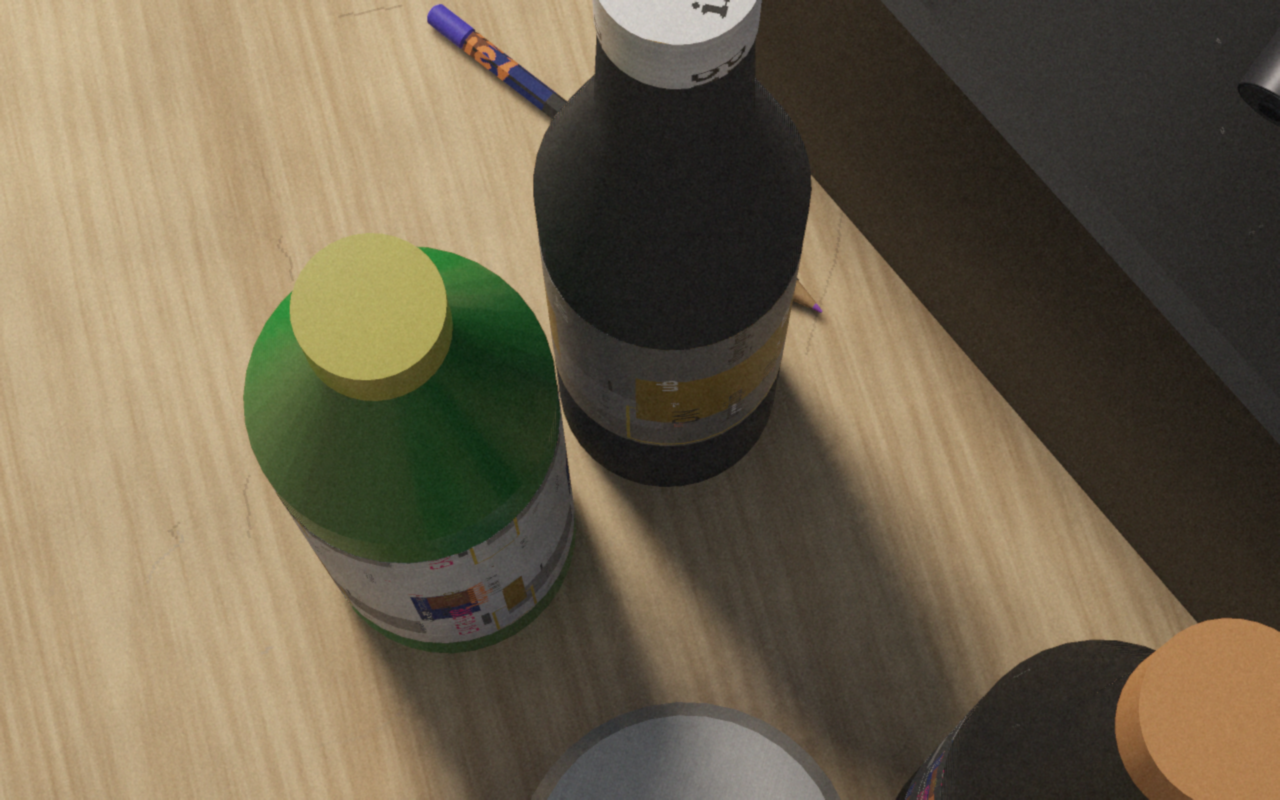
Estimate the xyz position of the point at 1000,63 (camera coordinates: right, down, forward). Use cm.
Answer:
(10.5, -9.8, 60.6)

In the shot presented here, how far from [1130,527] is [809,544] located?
85 millimetres

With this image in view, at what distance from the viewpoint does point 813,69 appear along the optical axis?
0.546 meters

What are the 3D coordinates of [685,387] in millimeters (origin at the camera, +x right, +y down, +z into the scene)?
(11, -3, 487)

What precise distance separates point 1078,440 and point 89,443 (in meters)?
0.268

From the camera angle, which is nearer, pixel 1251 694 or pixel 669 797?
pixel 1251 694

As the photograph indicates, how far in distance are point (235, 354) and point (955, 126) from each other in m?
0.215

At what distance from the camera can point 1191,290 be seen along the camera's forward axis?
0.585 meters

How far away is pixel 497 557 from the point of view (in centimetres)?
47.7

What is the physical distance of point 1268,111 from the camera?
51.8 centimetres

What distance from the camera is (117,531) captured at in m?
0.568

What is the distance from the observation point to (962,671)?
1.823 ft

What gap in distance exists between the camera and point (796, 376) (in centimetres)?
58.1

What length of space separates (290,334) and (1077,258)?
179mm

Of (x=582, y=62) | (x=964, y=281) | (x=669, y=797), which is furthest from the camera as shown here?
(x=582, y=62)

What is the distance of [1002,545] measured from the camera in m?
0.566

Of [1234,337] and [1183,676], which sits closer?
[1183,676]

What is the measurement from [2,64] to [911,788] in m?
0.335

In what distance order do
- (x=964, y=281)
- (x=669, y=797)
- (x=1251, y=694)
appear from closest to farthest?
(x=1251, y=694)
(x=669, y=797)
(x=964, y=281)

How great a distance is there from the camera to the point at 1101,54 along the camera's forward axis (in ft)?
1.992

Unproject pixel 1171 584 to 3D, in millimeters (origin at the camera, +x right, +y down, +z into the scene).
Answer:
(142, 49, 558)

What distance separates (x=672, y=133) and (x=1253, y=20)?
0.942ft
